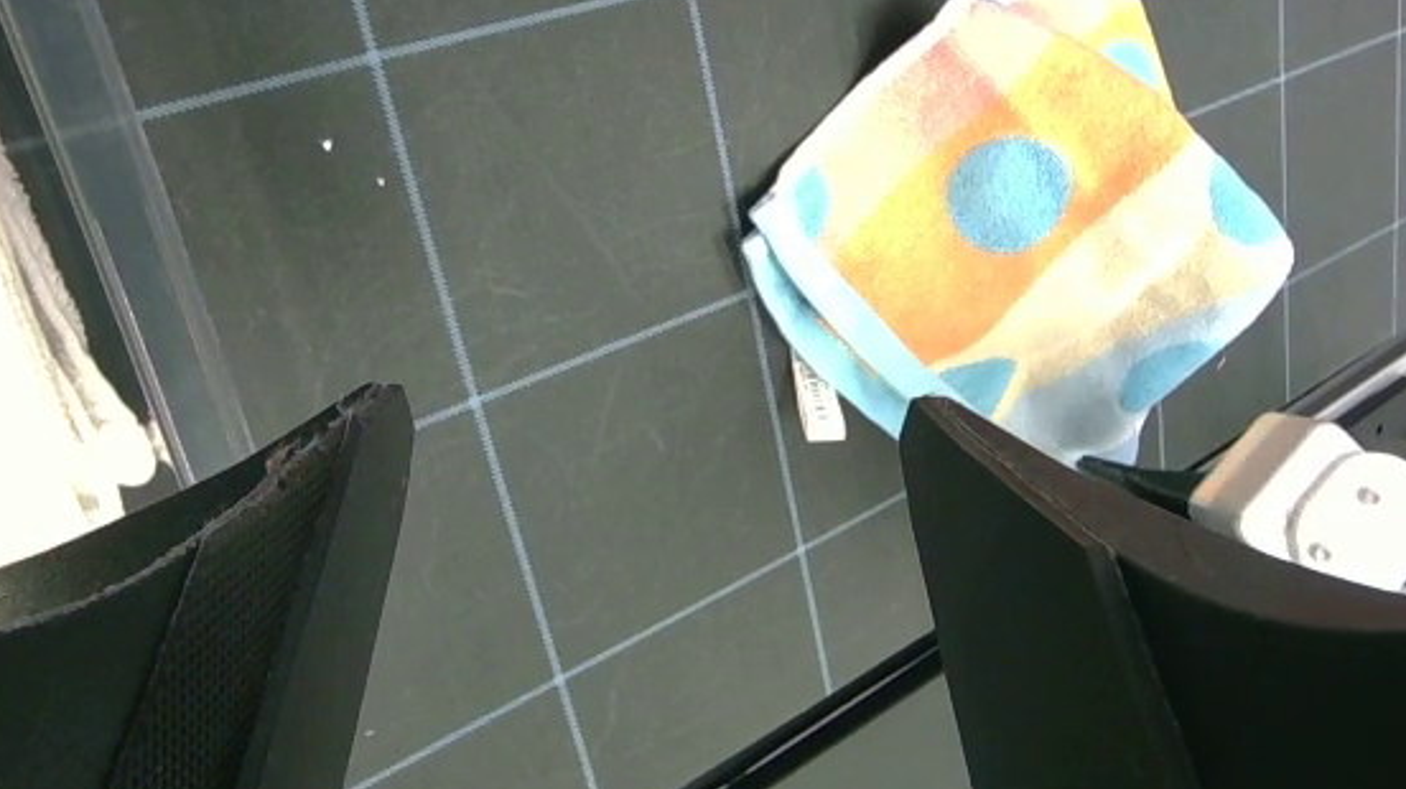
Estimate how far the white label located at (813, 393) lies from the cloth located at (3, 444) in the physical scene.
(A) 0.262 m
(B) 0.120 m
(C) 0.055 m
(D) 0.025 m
A
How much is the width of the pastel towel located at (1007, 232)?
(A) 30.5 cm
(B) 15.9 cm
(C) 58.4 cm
B
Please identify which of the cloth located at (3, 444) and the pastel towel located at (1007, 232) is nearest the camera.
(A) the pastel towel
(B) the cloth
B
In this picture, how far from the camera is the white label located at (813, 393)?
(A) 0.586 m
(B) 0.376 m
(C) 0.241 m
B
